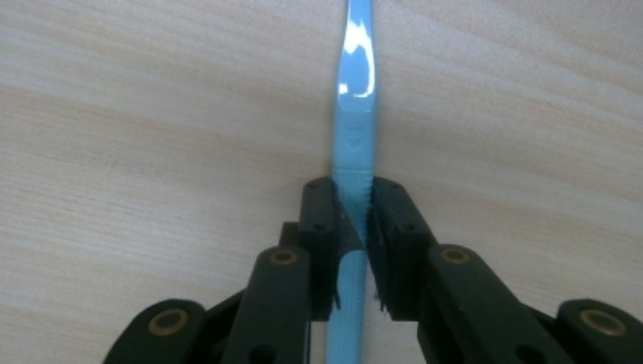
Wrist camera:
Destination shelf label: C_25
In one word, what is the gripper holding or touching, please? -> Handle
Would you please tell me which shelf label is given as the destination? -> The destination shelf label is C_25.
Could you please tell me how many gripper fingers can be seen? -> Two gripper fingers can be seen.
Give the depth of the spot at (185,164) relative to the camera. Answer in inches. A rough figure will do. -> 5
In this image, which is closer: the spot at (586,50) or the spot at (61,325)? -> spot at (586,50)
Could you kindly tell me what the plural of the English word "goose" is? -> The plural of "goose" is "geese".
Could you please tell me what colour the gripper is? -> The gripper is mostly black.
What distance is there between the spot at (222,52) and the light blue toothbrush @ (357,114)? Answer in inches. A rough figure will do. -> 2
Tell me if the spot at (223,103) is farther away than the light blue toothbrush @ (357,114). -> yes
